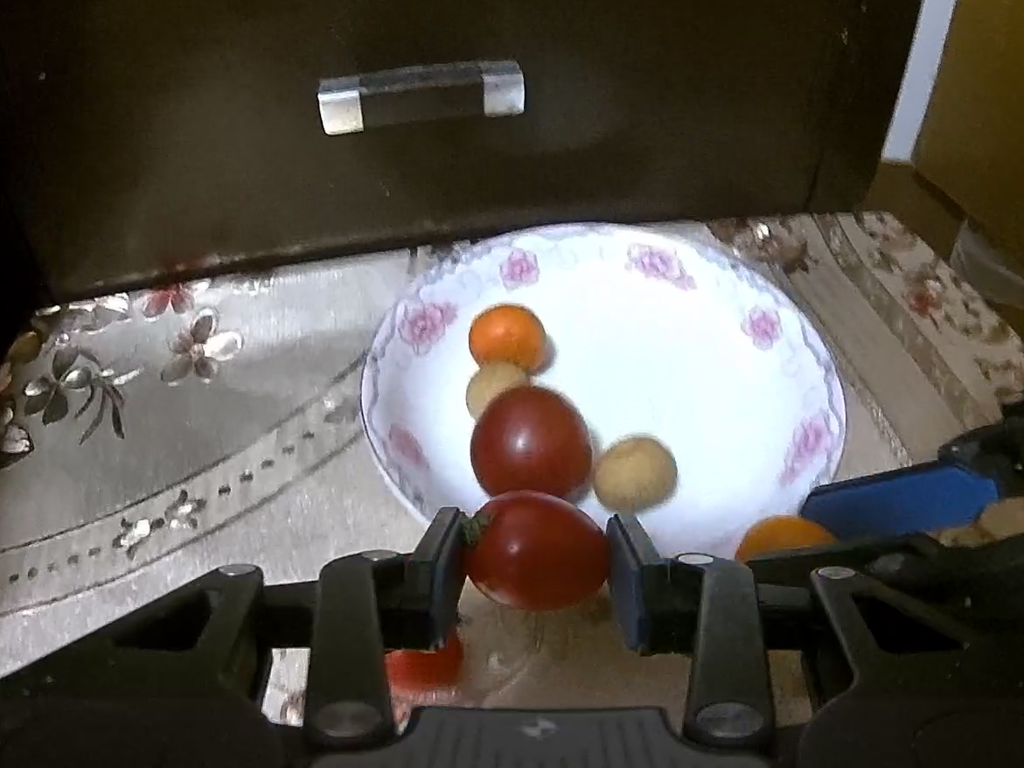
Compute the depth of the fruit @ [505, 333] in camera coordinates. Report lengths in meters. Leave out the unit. 0.248
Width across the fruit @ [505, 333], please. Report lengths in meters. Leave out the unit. 0.030
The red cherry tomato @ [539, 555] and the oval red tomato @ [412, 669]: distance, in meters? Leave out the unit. 0.070
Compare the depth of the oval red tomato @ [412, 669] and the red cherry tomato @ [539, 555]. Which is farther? oval red tomato
